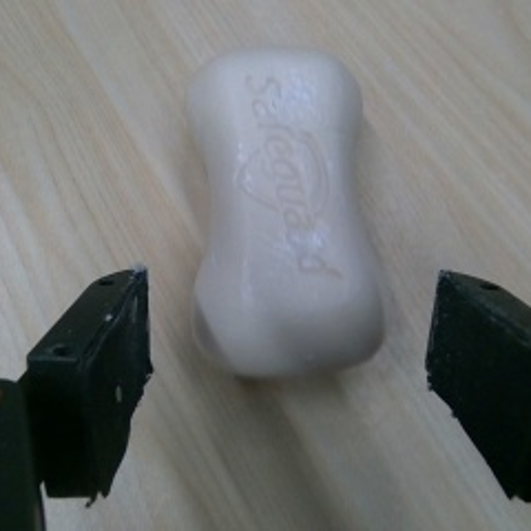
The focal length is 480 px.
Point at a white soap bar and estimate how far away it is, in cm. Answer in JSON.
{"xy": [286, 319], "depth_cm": 11.5}
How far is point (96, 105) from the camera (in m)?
0.158
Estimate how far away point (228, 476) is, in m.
0.133
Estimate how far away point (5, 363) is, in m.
0.136
